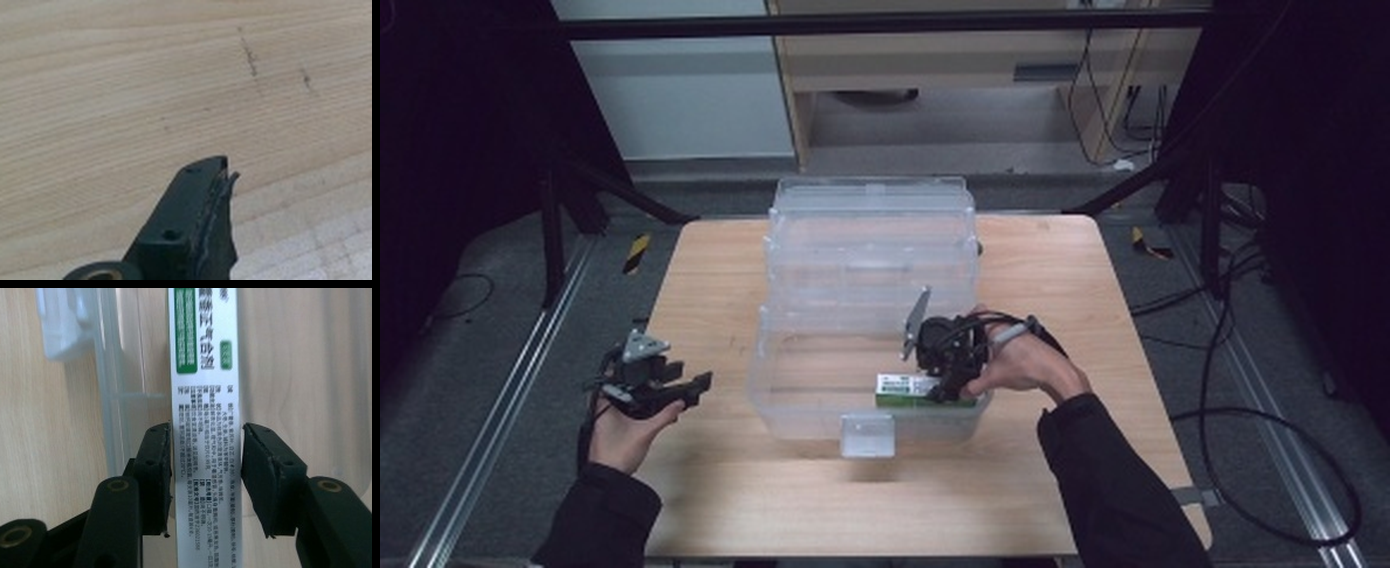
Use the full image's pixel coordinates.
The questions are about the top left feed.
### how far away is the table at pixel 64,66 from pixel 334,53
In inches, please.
4.8in

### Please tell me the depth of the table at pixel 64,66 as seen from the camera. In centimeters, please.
23.5cm

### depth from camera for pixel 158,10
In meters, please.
0.244m

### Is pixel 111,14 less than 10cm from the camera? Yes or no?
No

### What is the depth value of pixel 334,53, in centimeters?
21.5cm

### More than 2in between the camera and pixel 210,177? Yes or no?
Yes

